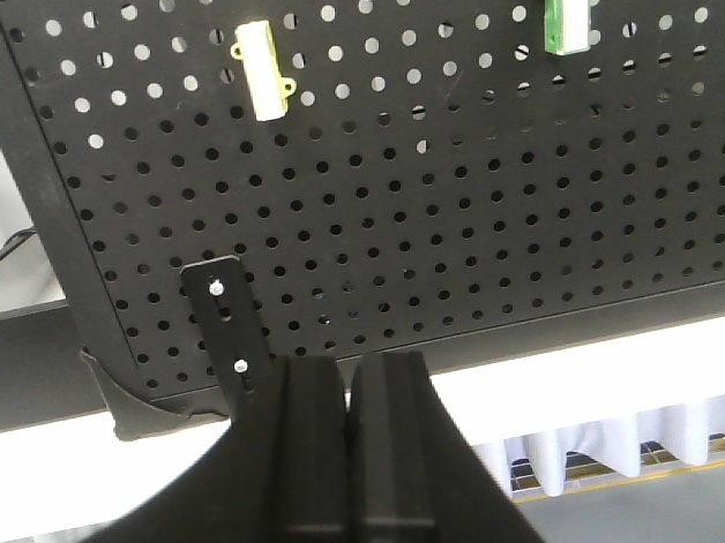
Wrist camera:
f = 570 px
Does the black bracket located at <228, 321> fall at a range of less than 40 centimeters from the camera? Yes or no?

yes

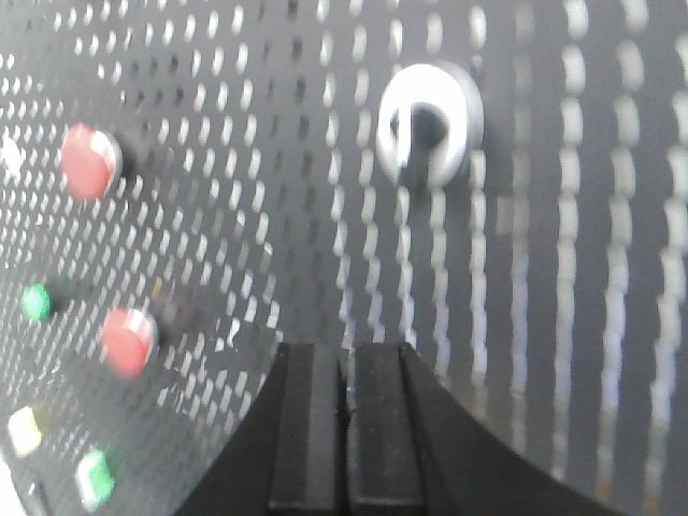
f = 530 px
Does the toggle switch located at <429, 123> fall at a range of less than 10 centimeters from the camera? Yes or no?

no

